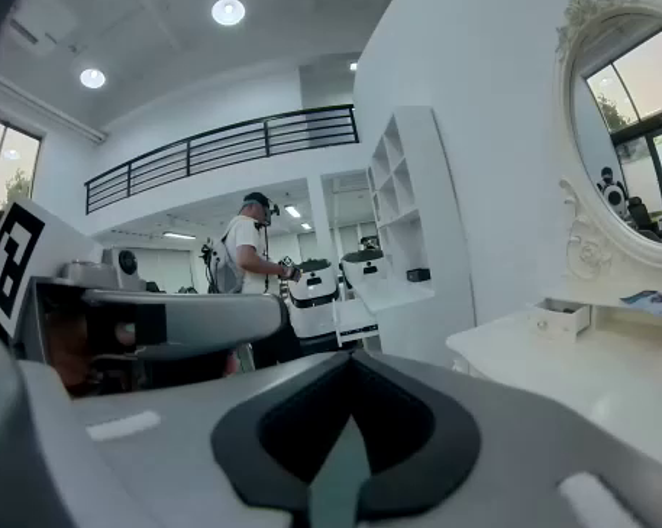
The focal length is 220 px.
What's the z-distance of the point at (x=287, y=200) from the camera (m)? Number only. 4.37
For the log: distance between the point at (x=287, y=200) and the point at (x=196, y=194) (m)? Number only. 1.75
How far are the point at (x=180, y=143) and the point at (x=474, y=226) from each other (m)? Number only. 4.88
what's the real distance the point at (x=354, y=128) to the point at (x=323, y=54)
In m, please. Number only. 1.86
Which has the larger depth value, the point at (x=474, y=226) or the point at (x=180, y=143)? point at (x=180, y=143)
